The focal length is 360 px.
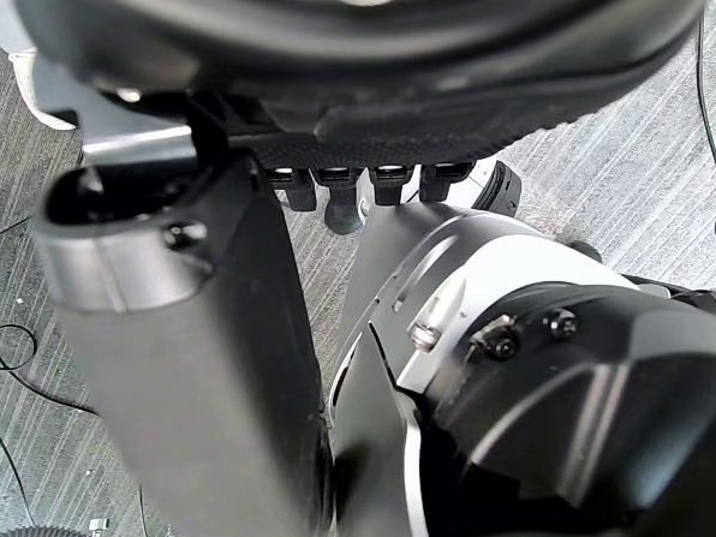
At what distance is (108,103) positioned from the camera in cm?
5.0

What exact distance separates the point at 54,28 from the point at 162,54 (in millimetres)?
12

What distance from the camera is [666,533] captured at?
0.056 metres

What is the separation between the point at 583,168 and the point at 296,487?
2.182 feet

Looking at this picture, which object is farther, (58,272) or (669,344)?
(669,344)

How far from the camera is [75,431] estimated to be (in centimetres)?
78.7

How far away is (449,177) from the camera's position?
121 millimetres

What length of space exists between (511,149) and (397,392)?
562 mm

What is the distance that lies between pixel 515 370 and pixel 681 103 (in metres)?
0.691

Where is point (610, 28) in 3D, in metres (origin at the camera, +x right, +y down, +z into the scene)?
(0.031, -0.029, 0.044)

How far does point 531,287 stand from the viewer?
0.140 m

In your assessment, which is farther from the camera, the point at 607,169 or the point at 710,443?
the point at 607,169

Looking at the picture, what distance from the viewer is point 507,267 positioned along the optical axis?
0.469 ft

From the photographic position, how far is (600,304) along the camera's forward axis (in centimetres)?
8.1

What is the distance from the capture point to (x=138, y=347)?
4.6 cm

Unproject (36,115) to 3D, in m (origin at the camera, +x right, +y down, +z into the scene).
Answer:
(-0.546, -0.259, 0.618)

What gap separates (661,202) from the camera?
0.586 metres

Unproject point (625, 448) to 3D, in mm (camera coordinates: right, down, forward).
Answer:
(47, 32, 63)

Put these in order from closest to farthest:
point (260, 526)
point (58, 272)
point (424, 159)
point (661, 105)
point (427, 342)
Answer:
point (58, 272)
point (260, 526)
point (424, 159)
point (427, 342)
point (661, 105)

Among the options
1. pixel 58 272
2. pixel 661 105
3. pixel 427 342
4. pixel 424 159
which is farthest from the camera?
pixel 661 105

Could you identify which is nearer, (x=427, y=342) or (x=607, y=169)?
(x=427, y=342)

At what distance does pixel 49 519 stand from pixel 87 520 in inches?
3.97

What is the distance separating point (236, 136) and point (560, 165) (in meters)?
0.632
